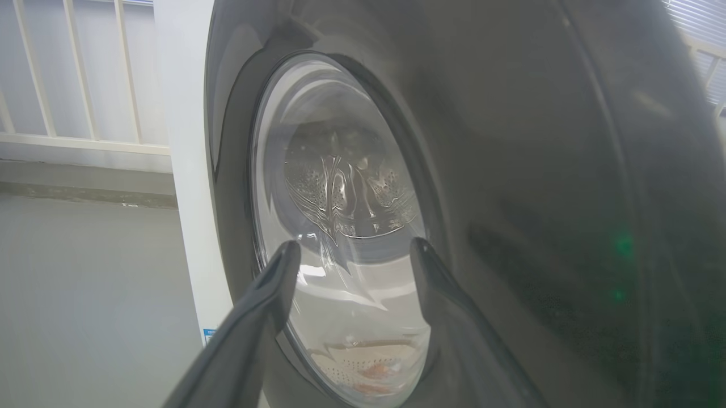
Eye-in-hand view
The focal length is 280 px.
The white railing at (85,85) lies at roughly 38 in from the camera.
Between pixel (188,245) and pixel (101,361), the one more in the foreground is pixel (188,245).
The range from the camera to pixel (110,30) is 36 in.
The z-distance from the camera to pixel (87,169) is 45 in.
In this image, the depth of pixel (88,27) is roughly 35 in.
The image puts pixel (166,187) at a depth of 44 in.
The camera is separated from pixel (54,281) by 29 in.
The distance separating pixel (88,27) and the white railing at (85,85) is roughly 8 in.
